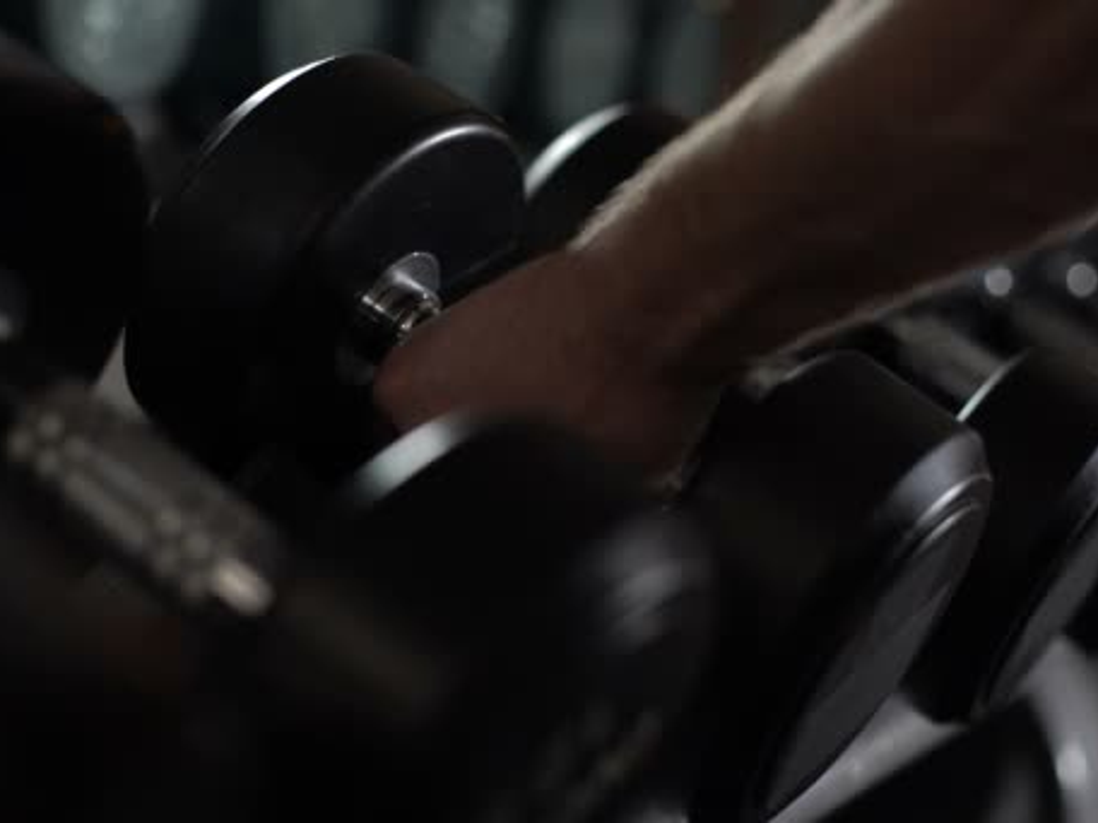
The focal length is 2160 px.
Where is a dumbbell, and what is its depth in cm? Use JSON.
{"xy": [1002, 398], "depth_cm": 75.6}
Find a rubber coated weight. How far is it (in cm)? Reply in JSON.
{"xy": [311, 249], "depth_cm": 68.0}
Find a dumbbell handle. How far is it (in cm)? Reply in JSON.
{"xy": [87, 458], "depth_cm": 57.4}
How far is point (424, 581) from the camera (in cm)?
51.3
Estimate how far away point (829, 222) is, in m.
0.63
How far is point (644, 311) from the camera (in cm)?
66.5
